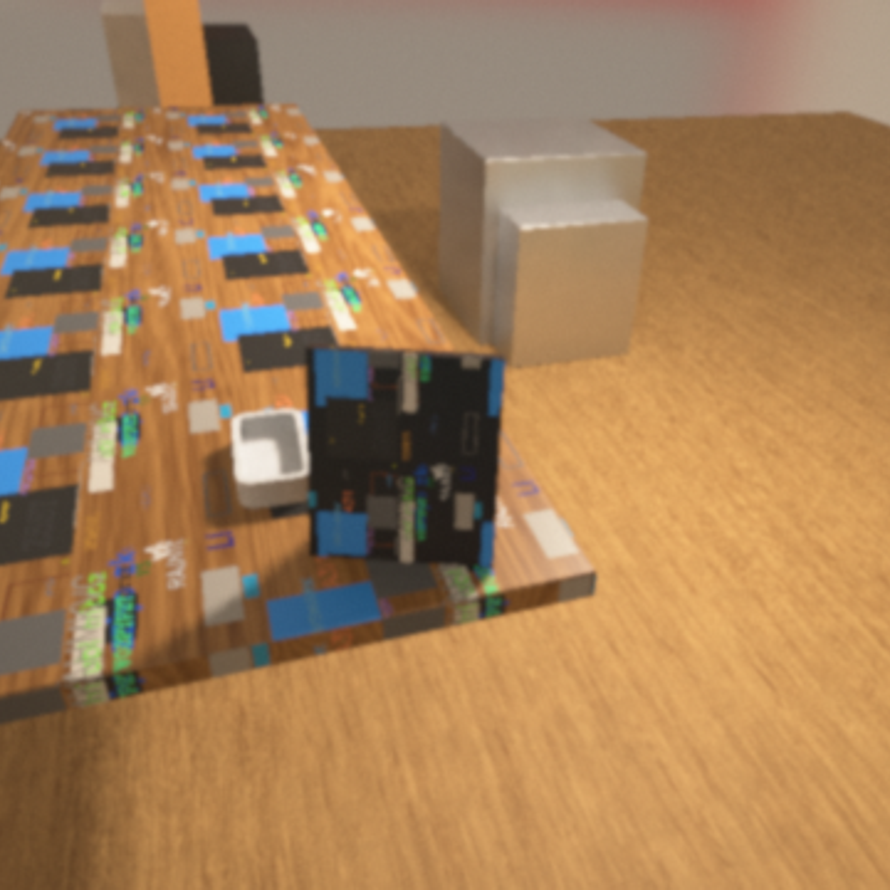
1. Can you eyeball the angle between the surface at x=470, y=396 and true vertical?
15°
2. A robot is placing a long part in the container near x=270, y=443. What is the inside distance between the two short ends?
11 cm
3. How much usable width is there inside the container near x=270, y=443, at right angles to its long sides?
6 cm
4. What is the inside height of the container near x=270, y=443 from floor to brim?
2 cm
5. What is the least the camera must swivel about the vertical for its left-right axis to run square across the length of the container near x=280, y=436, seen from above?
14°
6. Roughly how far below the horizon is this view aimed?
33°
